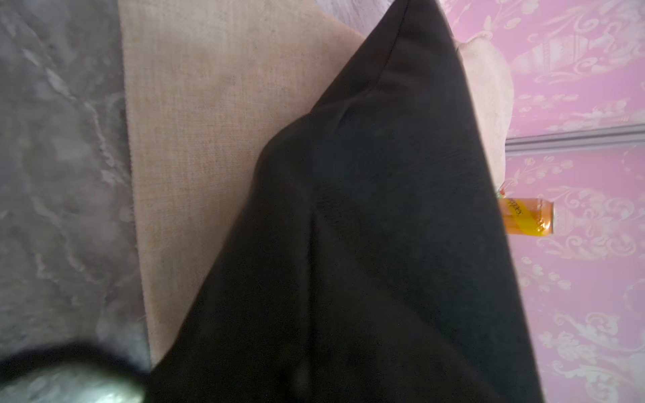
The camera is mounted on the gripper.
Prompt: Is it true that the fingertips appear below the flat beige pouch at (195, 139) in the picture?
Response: Yes.

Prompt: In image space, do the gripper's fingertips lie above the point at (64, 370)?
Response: Yes.

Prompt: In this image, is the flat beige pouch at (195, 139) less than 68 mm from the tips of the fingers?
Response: No.

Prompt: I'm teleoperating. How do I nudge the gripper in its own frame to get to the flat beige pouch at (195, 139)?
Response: 60 mm to the left, then 62 mm up, then 47 mm forward.

